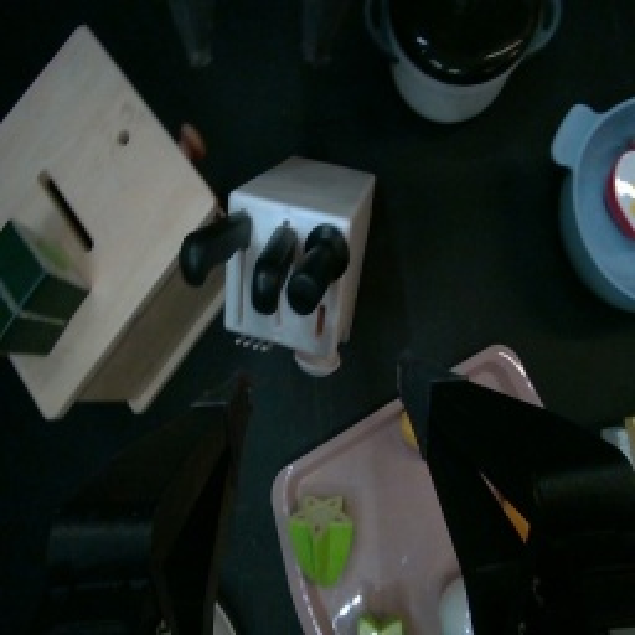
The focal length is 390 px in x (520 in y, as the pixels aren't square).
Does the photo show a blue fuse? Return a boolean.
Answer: False
